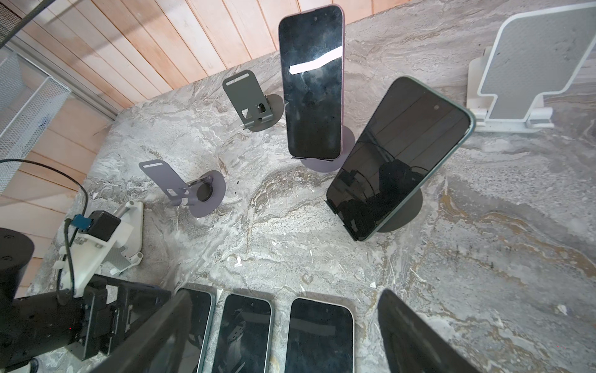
<question>For alignment with the grey round-based stand at pixel <408, 211>, would you move the gripper left or right?</question>
<answer>Right, I think.</answer>
<question>For alignment with the phone stand at pixel <259, 110>, would you move the gripper left or right?</question>
<answer>Left, I think.</answer>
<question>Based on the wrist camera, what up or down move of the end effector aligns it with the phone stand at pixel <259, 110>?</question>
<answer>About 28 mm up.</answer>
<question>Along the direction of approach, how far does the grey round-based stand at pixel <408, 211> lie ahead of the tips?</question>
<answer>I'd say 139 mm.</answer>
<question>what is distance of the phone stand at pixel <259, 110> to the camera</question>
<answer>It's about 367 mm away.</answer>
